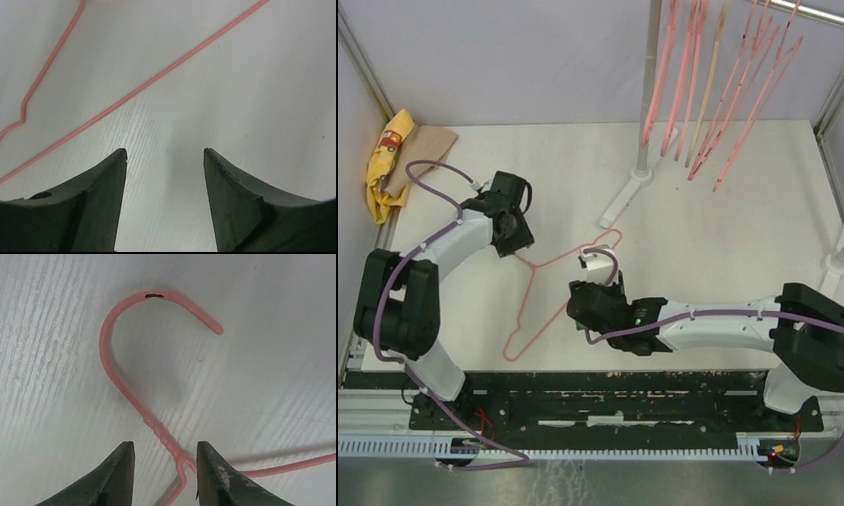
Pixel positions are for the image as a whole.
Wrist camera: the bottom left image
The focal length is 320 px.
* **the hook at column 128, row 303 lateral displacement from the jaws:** 0.016 meters to the left.
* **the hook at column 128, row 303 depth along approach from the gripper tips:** 0.050 meters.
